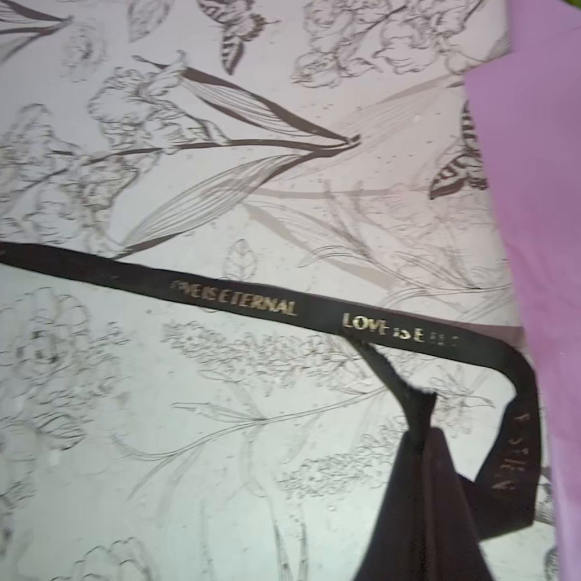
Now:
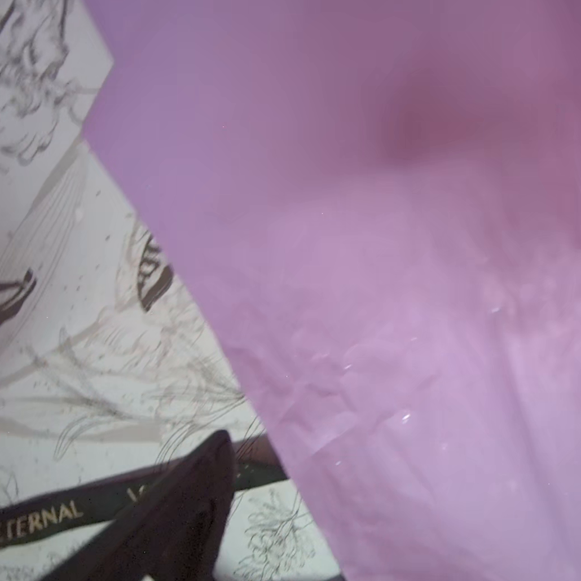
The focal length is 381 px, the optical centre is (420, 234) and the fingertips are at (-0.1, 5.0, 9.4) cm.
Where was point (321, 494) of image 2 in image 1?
[547, 368]
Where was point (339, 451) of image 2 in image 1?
[565, 346]
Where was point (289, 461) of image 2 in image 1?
[529, 333]
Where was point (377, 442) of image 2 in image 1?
out of view
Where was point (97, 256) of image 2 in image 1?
[414, 150]
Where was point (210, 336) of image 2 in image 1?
[472, 238]
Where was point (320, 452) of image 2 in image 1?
[553, 339]
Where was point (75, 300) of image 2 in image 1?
[381, 168]
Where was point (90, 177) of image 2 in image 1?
[437, 102]
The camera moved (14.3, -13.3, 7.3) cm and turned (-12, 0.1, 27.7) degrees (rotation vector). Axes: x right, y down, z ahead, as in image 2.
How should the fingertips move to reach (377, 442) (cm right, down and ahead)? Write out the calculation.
Same point in image 1: out of view, so can't triangulate
Depth by eye ≈ 19.9 cm
Right of the camera ≈ -2.2 cm
Down from the camera ≈ 10.2 cm
Offset = (right, down, depth) - fingertips = (-2.2, 10.2, 19.9) - (-0.1, 5.0, 9.4) = (-2.1, 5.2, 10.5) cm
Would the fingertips close on that exact spot? no
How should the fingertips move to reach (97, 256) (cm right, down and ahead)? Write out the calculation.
Same point in image 1: (414, 150)
Lens distortion: small
Corrected for the turn = (414, 150) rotated by (12, -0.1, -27.7) degrees = (352, 78)
Parallax in x = 352 - 97 = 255 px
Pixels from centre = 352 - 420 = -68 px
Depth = (focal length × move right - pixels from centre × move ahead) / parallax = (381 × 14.3 - (-68) × 7.3) / 255 = (5448.3 - (-496.4)) / 255 = 5944.7 / 255 = 23.3 cm
Right of the camera = (x - centre x) × depth / focal length = (97 - 420) × 23.3 / 381 = -19.8 cm
Down from the camera = (y - centre y) × depth / focal length = (256 - 234) × 23.3 / 381 = 1.3 cm
Offset = (right, down, depth) - fingertips = (-19.8, 1.3, 23.3) - (-0.1, 5.0, 9.4) = (-19.7, -3.7, 13.9) cm
Would the fingertips close on that exact spot? no
